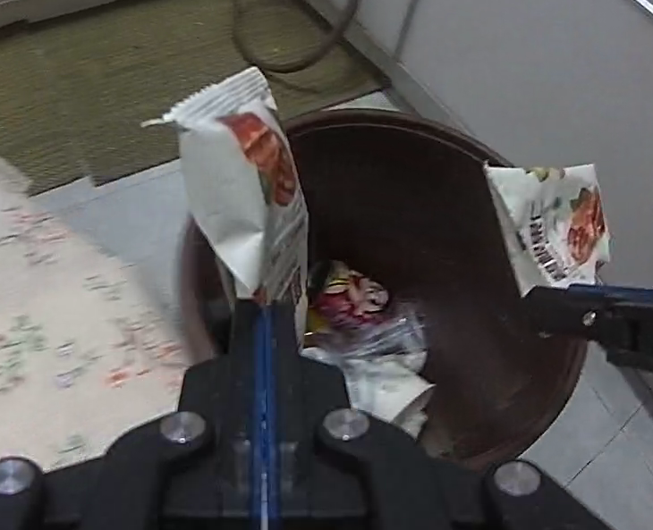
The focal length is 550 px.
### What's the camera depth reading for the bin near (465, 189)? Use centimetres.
40

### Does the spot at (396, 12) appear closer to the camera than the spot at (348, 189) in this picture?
No

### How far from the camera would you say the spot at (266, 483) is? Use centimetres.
8

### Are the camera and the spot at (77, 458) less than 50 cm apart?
Yes

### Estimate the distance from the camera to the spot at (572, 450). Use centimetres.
57

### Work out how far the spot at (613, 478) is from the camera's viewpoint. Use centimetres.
55

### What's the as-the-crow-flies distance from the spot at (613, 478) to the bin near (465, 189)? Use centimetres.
42

